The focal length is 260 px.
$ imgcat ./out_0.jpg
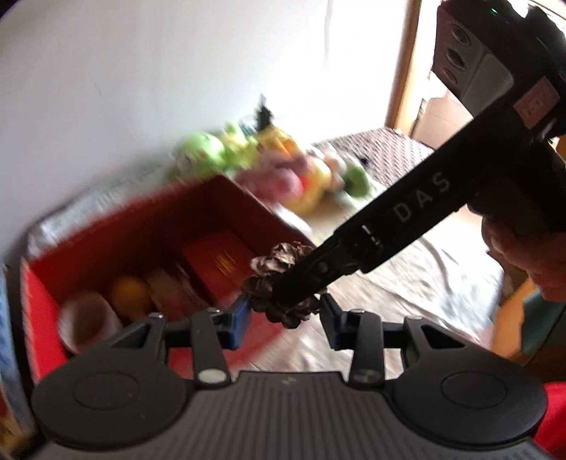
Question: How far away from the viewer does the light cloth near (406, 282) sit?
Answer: 0.394 meters.

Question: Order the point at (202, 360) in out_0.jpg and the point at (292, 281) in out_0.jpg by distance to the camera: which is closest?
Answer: The point at (202, 360) in out_0.jpg.

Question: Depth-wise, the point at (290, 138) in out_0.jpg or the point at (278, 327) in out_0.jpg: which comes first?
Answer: The point at (278, 327) in out_0.jpg.

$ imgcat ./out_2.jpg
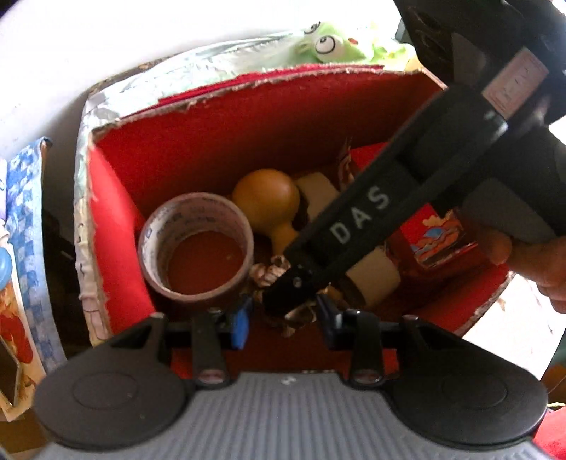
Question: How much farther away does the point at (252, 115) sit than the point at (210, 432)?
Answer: 0.135 meters.

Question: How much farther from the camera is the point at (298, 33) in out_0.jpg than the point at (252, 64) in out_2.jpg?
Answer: 0.299 meters.

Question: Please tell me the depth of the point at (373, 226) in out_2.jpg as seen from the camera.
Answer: 0.065 meters.

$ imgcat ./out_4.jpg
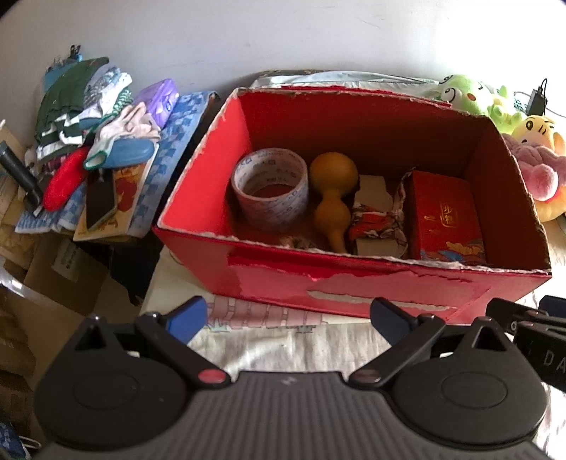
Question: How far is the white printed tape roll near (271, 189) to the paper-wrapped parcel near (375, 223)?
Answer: 0.145 meters.

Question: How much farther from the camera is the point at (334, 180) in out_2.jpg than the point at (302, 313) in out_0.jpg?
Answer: 0.121 meters.

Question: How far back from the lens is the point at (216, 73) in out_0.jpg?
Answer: 0.591 meters.

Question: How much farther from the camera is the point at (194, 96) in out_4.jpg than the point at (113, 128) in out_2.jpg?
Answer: 0.421 meters.

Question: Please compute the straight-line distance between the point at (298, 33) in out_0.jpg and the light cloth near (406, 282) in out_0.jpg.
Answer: 0.792 meters.

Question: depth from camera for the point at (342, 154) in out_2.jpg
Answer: 0.252 meters.

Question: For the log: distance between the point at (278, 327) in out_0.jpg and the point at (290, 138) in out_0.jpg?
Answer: 0.330 meters.

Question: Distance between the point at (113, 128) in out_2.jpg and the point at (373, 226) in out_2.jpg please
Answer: 0.154 meters.

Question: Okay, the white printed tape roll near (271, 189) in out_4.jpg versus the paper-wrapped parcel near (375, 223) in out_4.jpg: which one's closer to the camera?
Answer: The paper-wrapped parcel.

